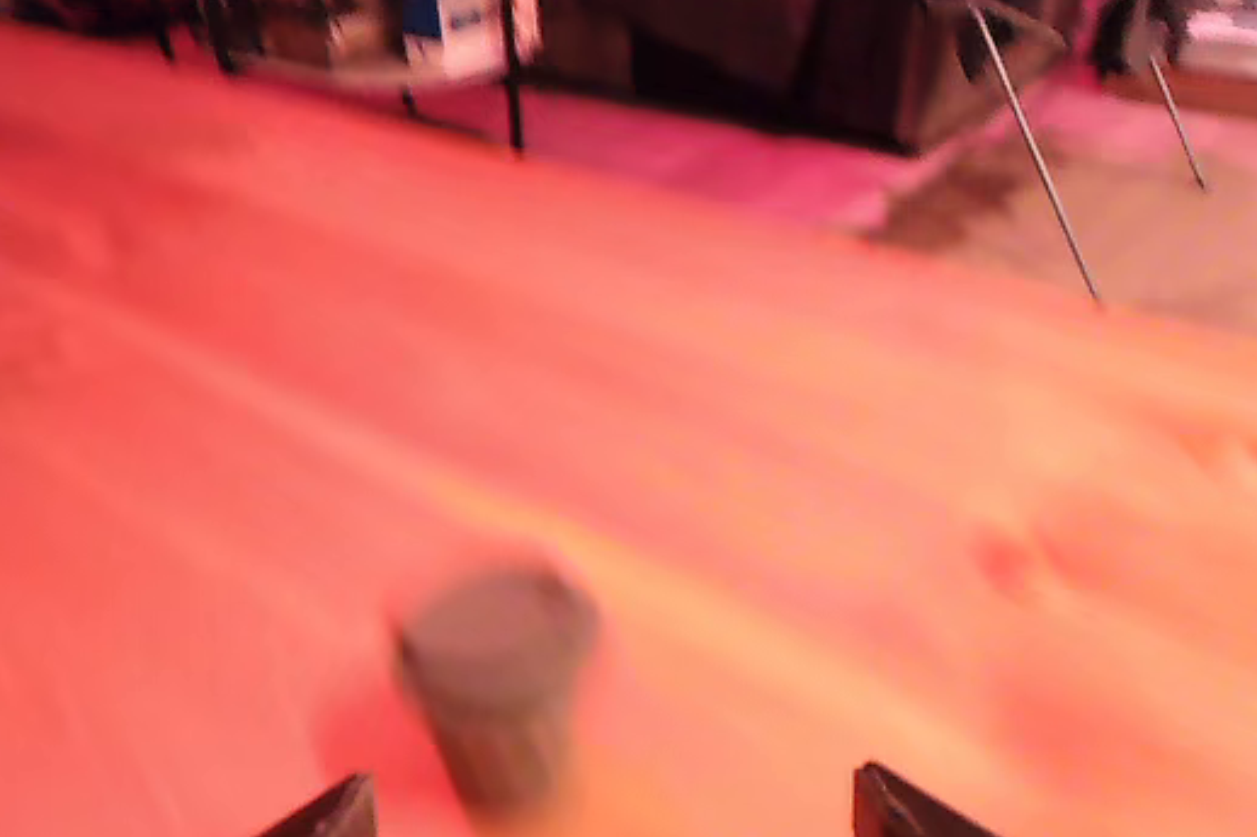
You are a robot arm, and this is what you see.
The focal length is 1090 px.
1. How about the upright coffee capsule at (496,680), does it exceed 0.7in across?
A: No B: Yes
B: Yes
